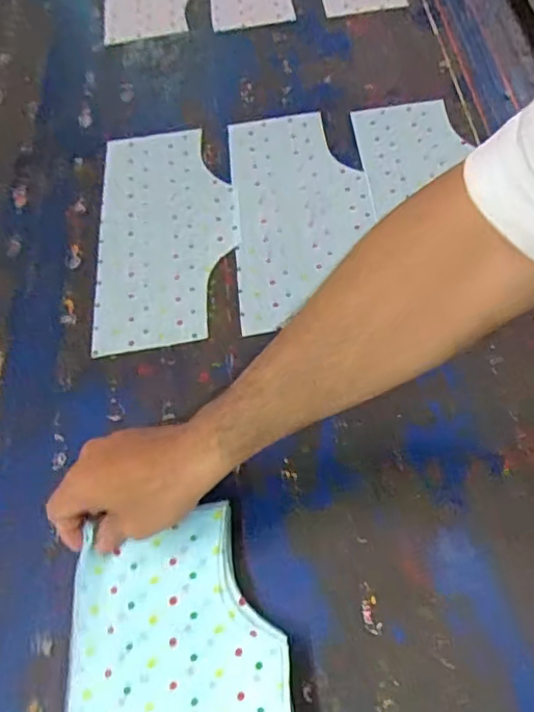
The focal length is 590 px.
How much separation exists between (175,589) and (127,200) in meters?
0.444

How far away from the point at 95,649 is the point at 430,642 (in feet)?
0.810

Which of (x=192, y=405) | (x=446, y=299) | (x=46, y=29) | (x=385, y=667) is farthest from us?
(x=46, y=29)

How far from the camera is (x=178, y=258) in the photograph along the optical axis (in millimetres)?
661

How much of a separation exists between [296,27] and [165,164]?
282 mm

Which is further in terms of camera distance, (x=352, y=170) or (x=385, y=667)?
(x=352, y=170)

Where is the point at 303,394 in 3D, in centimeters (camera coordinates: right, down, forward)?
(2.6, 2.5, 36.6)

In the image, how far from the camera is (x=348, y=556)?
1.487ft

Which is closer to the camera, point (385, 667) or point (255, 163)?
point (385, 667)

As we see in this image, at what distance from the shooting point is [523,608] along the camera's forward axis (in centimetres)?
39.9

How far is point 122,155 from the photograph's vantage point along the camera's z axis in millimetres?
760

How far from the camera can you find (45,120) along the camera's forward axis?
0.788 metres

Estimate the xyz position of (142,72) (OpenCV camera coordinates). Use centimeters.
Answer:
(-14.6, -35.9, 84.9)

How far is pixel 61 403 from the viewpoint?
590 millimetres

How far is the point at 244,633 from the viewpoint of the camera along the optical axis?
1.382 feet

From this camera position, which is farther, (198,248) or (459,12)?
(459,12)

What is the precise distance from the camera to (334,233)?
641 mm

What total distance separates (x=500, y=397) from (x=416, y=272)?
23.5cm

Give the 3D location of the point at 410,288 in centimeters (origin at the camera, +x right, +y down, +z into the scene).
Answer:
(8.1, -3.6, 32.1)

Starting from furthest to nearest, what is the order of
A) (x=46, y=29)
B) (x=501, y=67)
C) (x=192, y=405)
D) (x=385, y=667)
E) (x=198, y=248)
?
1. (x=46, y=29)
2. (x=501, y=67)
3. (x=198, y=248)
4. (x=192, y=405)
5. (x=385, y=667)

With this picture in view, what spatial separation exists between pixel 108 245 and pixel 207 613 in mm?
411

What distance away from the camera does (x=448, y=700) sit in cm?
38.2

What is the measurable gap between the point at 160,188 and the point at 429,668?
1.886 feet
